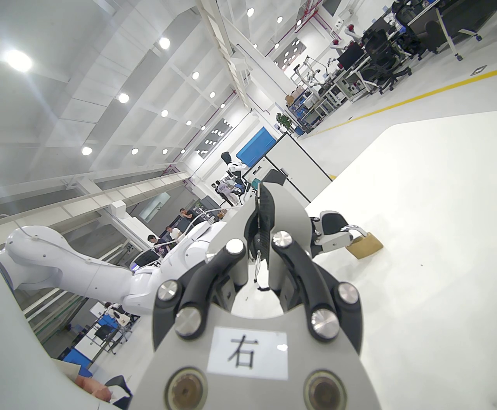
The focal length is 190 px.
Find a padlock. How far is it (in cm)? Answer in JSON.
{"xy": [365, 244], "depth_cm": 28.4}
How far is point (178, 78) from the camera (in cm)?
414.7
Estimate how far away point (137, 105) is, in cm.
378.4
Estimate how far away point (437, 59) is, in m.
2.391
